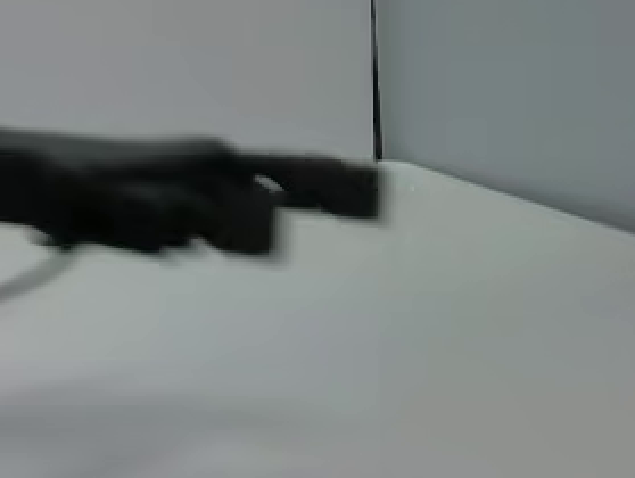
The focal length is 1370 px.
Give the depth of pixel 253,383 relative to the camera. roughly 616 mm
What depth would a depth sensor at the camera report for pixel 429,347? roughly 651 mm
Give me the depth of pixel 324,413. roughly 579 mm
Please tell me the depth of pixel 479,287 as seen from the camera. roughly 738 mm
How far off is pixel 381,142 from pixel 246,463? roughly 553 mm
